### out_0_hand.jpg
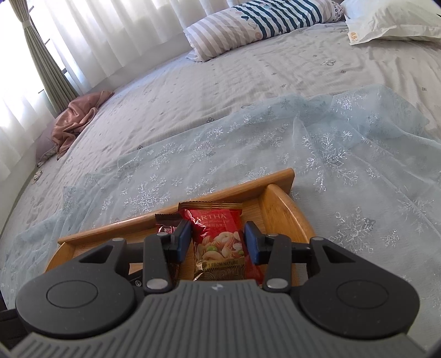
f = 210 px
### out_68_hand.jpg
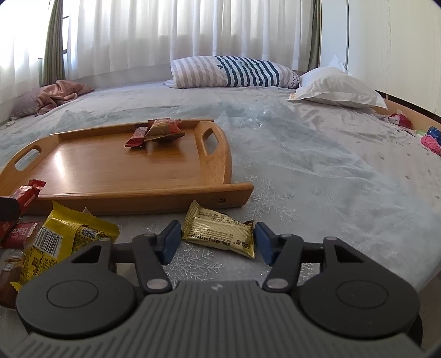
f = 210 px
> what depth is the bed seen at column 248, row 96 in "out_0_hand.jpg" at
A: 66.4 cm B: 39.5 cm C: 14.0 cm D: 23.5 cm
B: 39.5 cm
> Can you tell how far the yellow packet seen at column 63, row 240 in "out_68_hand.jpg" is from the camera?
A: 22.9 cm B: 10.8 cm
B: 10.8 cm
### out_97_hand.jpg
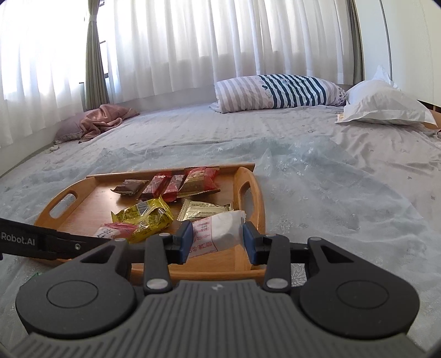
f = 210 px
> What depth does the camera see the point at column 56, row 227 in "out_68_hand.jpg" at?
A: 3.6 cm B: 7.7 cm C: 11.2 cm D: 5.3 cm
C: 11.2 cm
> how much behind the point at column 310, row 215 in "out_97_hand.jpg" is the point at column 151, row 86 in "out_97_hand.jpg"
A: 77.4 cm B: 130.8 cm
B: 130.8 cm
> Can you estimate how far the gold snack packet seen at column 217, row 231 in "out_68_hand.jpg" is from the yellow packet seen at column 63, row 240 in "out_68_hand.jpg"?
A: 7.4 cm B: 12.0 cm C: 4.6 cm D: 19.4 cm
B: 12.0 cm
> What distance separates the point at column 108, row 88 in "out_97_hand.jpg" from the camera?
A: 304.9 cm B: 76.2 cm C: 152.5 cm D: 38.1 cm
C: 152.5 cm
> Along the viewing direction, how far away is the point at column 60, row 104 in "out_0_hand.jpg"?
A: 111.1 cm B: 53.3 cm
A: 111.1 cm
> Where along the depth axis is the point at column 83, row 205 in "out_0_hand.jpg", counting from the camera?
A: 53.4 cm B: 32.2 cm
B: 32.2 cm
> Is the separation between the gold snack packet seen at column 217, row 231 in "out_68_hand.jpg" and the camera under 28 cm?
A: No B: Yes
B: Yes
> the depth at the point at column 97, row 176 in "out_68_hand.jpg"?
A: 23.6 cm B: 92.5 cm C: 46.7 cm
A: 23.6 cm
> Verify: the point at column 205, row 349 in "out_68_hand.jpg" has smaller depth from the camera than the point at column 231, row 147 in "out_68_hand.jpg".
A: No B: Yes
B: Yes
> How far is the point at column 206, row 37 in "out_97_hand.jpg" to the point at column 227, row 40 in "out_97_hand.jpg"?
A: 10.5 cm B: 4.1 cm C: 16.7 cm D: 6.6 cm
C: 16.7 cm
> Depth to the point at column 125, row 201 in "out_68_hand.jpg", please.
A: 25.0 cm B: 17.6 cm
B: 17.6 cm
